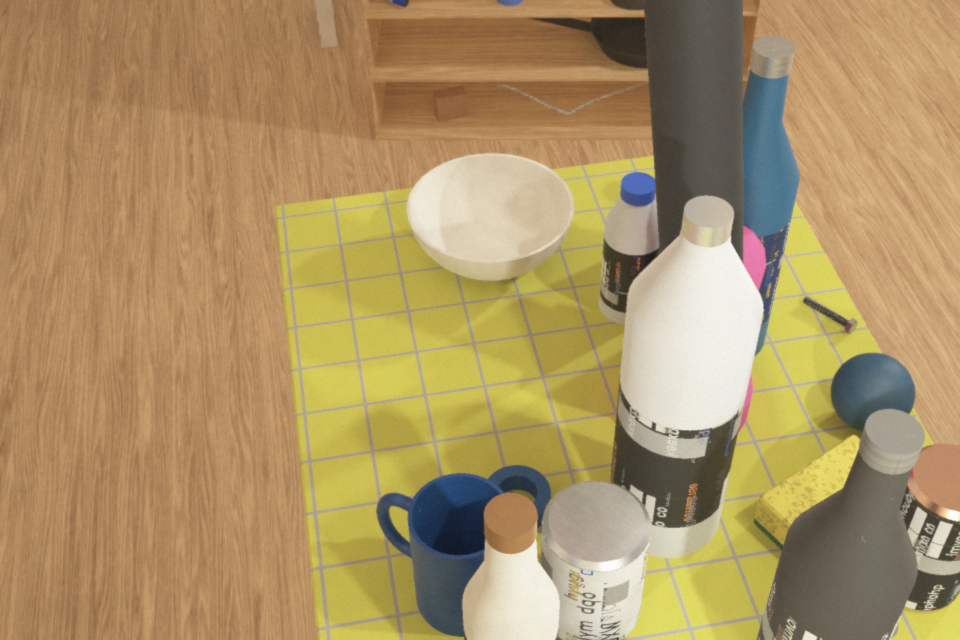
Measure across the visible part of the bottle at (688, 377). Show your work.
Physical size ≈ 8.5 cm
Edges: (621, 363), (746, 389)
Size in pixels = √((746 − 621)² + (389 − 363)²) = 128 px
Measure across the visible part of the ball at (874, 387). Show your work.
Physical size ≈ 6.5 cm
Edges: (832, 403), (909, 374)
Size in pixels = √((909 − 832)² + (403 − 374)²) = 82 px
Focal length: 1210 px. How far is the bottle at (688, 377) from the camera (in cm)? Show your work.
Distance = focal length × physical size ÷ size in pixels = 1210 × 8.5 ÷ 128 = 80.4 cm
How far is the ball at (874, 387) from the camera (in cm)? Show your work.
Distance = focal length × physical size ÷ size in pixels = 1210 × 6.5 ÷ 82 = 95.9 cm
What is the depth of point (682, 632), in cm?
88.0
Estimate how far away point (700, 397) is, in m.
0.790
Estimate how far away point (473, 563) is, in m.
0.814
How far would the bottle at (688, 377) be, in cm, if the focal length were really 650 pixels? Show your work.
Distance = focal length × physical size ÷ size in pixels = 650 × 8.5 ÷ 128 = 43.2 cm
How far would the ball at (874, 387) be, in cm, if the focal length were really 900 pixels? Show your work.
Distance = focal length × physical size ÷ size in pixels = 900 × 6.5 ÷ 82 = 71.3 cm
